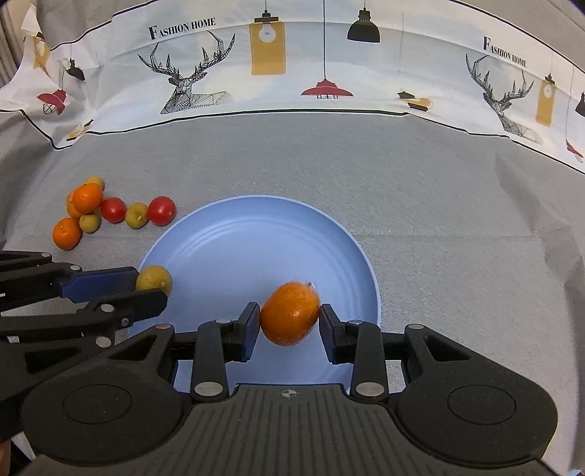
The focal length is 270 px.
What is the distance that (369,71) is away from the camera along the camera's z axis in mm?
401

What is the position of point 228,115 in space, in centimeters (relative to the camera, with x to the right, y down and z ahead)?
(-8.7, -18.9, 36.3)

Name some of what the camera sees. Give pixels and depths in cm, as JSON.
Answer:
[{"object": "orange", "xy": [289, 314], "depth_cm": 13.6}]

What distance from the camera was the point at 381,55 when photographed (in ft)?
1.245

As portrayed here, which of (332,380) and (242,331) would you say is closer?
(242,331)

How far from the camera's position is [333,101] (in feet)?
1.209

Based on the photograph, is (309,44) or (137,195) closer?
(137,195)

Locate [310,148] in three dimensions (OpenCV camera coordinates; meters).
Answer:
(0.027, -0.117, 0.318)

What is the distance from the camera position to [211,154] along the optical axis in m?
0.322

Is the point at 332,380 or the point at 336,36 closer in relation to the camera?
the point at 332,380

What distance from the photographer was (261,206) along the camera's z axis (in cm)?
25.0

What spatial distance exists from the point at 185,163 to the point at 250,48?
0.870ft

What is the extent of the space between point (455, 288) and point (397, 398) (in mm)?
213

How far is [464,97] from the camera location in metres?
0.391

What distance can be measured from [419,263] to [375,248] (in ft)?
0.149

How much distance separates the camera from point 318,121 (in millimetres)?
345

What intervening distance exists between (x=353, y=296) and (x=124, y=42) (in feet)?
1.903

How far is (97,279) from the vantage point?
0.451ft
